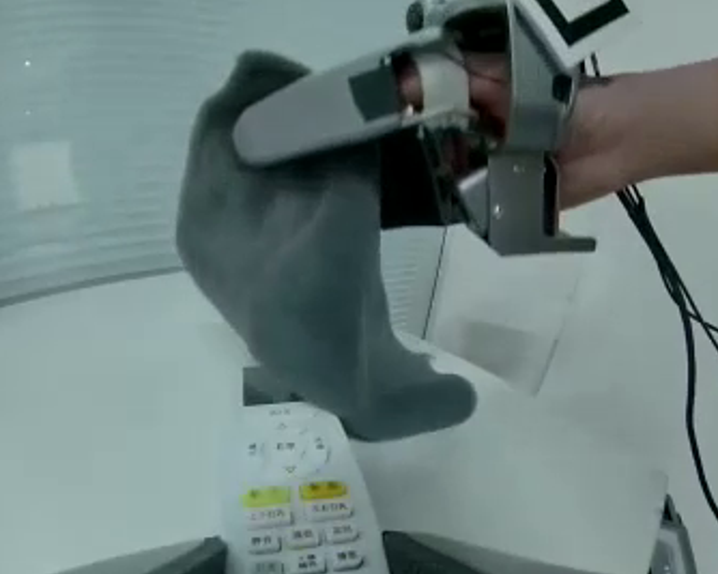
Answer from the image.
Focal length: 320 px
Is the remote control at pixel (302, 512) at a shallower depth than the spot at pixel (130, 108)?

yes

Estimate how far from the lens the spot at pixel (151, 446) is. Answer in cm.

12.5 cm

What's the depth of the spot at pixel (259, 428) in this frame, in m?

0.100 m

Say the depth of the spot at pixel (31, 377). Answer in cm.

16.1 cm

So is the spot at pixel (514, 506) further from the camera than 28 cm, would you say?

no

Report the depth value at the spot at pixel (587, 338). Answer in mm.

629 mm

